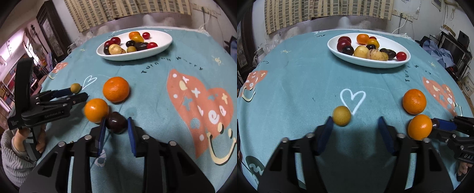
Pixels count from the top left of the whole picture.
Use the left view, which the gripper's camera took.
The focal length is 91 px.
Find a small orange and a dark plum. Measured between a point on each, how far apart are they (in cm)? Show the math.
Small orange: pixel (96, 110), depth: about 12.0 cm
Dark plum: pixel (117, 124), depth: about 10.7 cm
Gap across the image: about 3.2 cm
Depth gap = 12.0 - 10.7 = 1.3 cm
Straight-line distance = sqrt(gap across the image^2 + depth gap^2) = sqrt(3.2^2 + 1.3^2) = 3.5 cm
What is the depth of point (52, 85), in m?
0.31
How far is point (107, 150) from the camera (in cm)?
10.8
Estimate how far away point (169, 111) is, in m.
0.11
